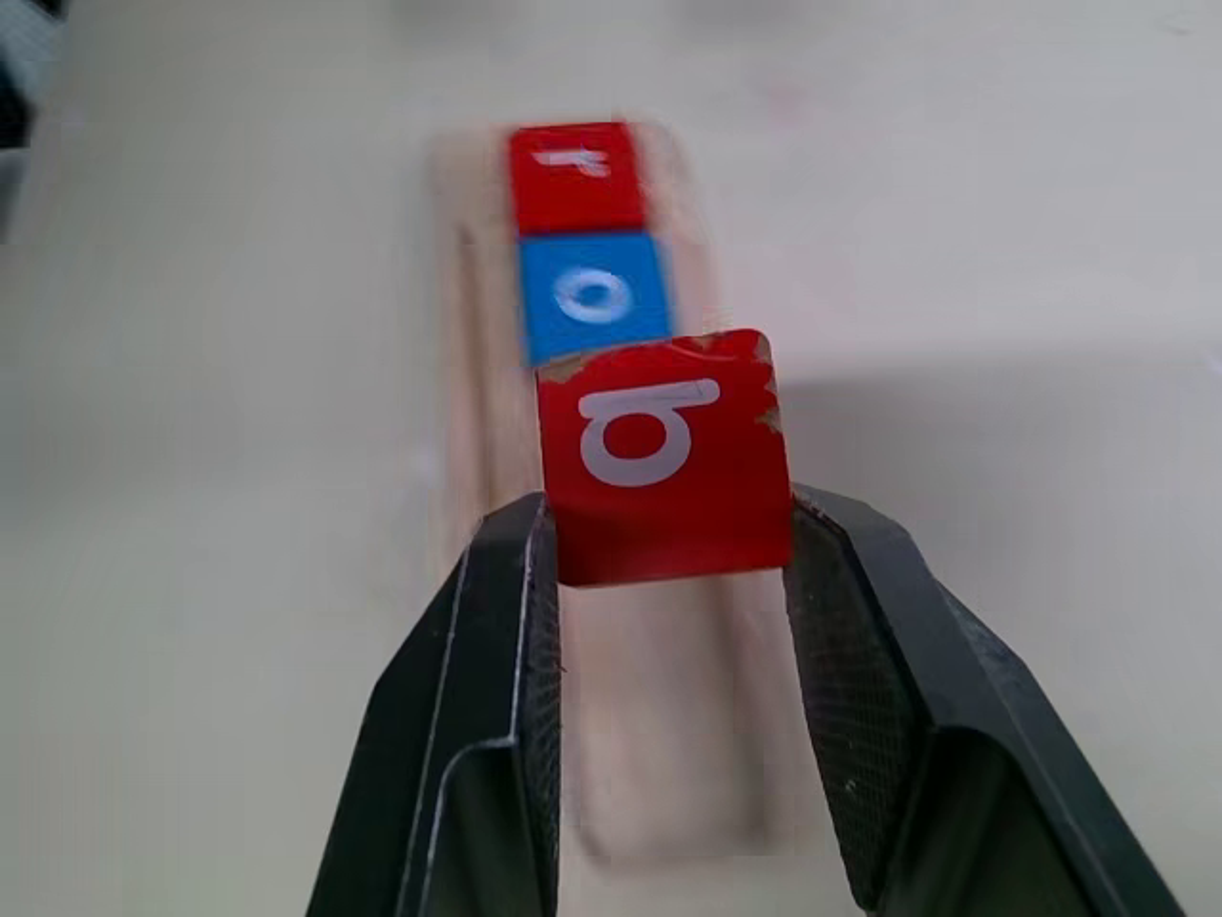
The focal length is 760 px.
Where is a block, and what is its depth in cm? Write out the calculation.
Pixel: (592, 287)
Opposite edges: (524, 303), (664, 282)
Size in pixels = sqrt((664 - 524)**2 + (303 - 282)**2) = 142 px
True size ~ 3.0 cm
Depth = focal length * true size / size in pixels = 760 * 3.0 / 142 = 16.1 cm
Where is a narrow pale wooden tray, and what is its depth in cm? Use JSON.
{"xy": [676, 686], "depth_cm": 13.9}
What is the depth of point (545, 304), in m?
0.159
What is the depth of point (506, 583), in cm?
7.3
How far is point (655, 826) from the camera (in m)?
0.129
